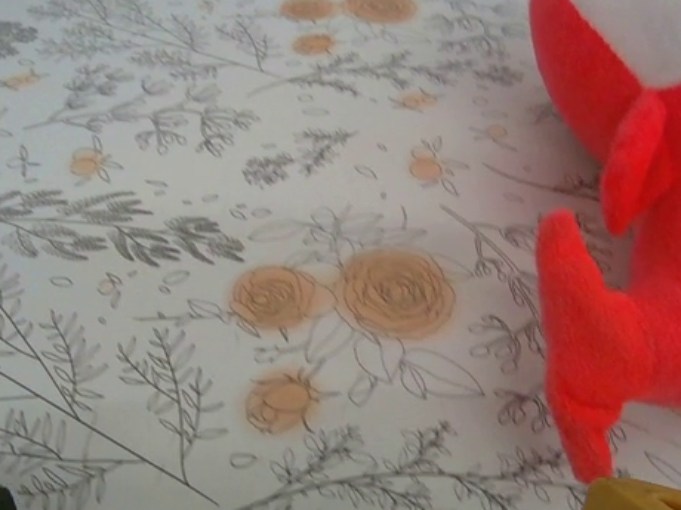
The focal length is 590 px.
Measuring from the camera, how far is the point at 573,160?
253 mm

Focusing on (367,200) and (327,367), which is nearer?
(327,367)

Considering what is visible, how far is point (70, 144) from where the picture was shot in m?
0.243

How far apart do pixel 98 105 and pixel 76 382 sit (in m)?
0.146

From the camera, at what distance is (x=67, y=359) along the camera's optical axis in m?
0.173

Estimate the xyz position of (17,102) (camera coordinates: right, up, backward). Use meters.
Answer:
(-0.150, 0.071, -0.261)

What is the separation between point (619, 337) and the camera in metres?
0.145

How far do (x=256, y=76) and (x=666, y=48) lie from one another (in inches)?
6.69

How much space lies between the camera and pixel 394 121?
265 millimetres

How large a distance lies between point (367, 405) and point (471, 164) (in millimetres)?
121

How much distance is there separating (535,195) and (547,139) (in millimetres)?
38

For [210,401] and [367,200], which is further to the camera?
[367,200]

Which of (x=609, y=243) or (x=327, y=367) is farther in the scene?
(x=609, y=243)

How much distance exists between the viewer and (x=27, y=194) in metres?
0.221

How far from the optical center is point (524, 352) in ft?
0.613

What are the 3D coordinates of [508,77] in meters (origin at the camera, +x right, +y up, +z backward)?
(0.080, 0.084, -0.293)

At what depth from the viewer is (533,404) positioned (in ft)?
0.574

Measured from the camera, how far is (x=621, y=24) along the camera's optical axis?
192mm

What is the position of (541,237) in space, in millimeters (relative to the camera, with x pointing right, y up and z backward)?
(52, 4, -158)

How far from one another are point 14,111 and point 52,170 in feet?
0.166

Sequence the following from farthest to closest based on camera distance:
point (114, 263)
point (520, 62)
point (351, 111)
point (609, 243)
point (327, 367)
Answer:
1. point (520, 62)
2. point (351, 111)
3. point (609, 243)
4. point (114, 263)
5. point (327, 367)

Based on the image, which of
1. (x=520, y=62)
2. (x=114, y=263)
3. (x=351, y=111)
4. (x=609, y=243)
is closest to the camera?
(x=114, y=263)

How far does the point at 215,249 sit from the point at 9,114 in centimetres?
13.0
